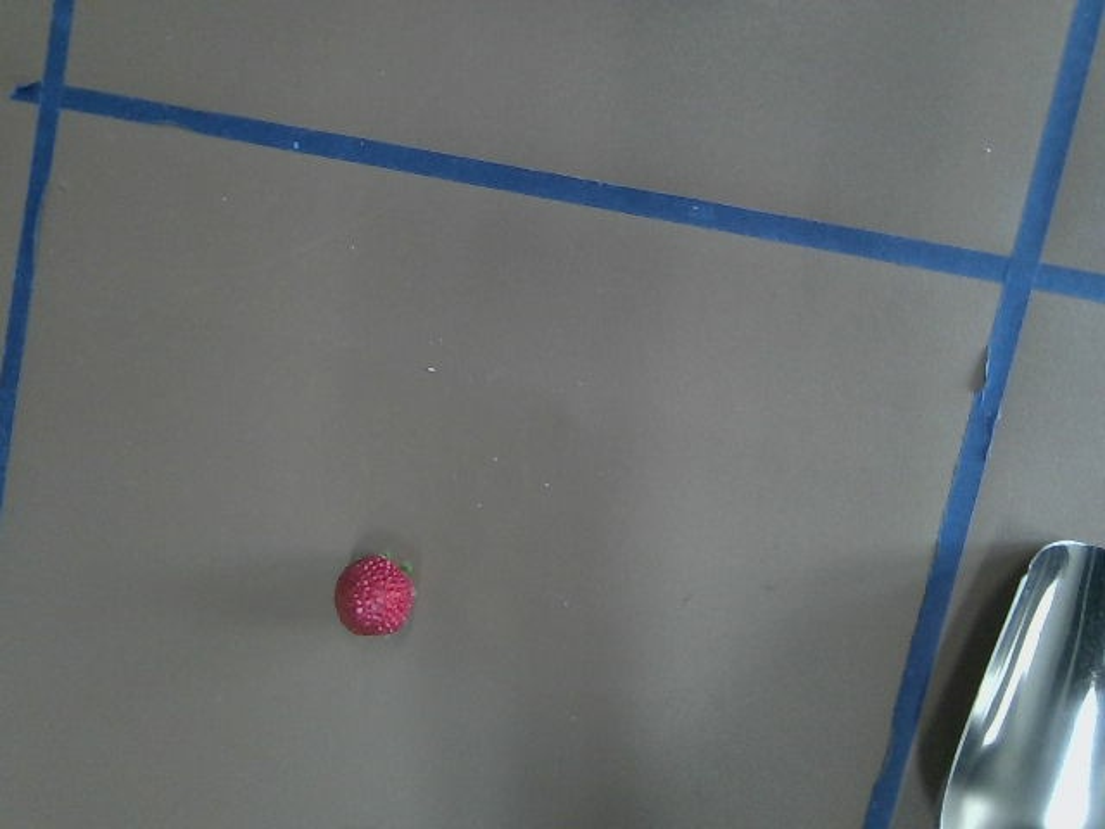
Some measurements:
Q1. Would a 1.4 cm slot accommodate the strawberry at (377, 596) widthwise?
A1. No.

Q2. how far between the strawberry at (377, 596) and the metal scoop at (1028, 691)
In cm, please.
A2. 24.5

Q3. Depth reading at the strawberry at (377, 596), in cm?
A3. 31.1

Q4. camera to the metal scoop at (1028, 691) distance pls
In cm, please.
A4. 29.2

